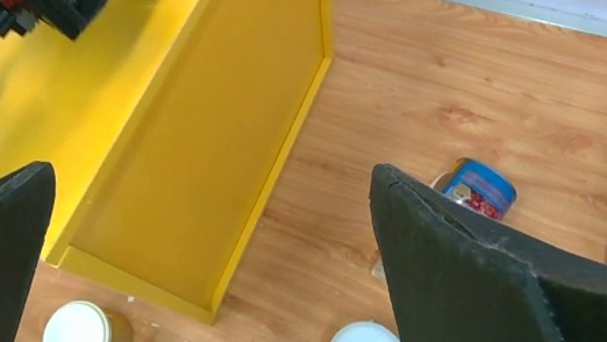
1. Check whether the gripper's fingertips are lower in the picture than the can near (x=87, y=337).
no
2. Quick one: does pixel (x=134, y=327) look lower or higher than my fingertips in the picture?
lower
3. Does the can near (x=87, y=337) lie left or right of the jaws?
left
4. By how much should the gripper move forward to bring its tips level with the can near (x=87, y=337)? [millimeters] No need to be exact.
75 millimetres
